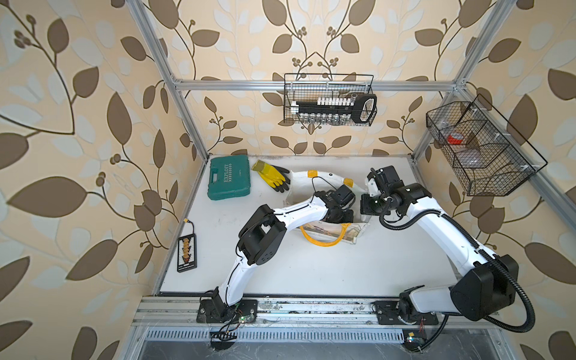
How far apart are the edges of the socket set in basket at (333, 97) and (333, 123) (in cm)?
10.4
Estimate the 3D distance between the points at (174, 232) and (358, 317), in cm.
83.1
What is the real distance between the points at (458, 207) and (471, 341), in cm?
48.7
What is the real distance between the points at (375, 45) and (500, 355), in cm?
110.5
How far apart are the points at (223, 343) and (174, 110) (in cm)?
93.0
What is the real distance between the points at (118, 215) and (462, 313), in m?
0.933
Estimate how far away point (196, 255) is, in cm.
88.4
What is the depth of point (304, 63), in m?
0.879
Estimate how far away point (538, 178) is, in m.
0.598
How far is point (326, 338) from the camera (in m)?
0.709
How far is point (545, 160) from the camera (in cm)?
58.2
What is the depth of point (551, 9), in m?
0.659
